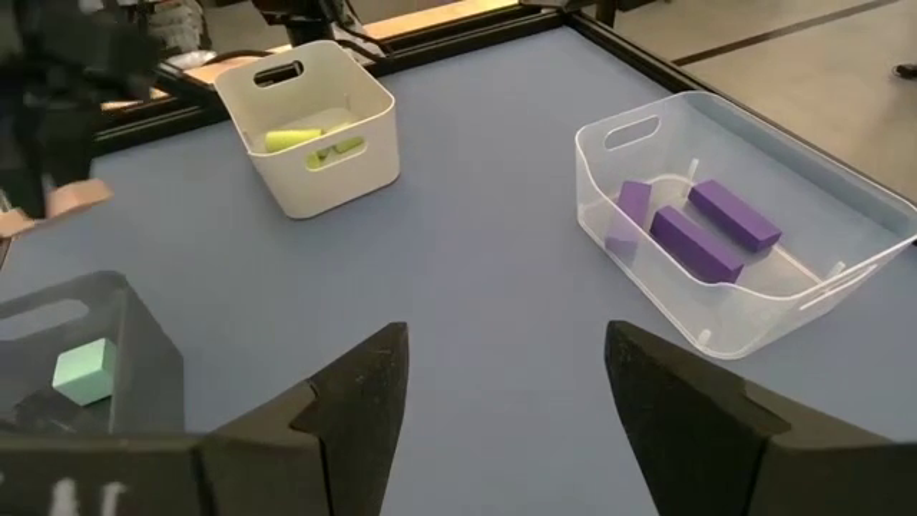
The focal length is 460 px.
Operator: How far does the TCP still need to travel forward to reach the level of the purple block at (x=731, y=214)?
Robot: 27 centimetres
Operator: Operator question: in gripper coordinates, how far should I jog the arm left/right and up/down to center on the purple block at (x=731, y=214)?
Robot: right 21 centimetres, then down 4 centimetres
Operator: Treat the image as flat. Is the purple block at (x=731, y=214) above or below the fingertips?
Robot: above
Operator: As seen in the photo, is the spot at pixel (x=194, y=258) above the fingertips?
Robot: yes
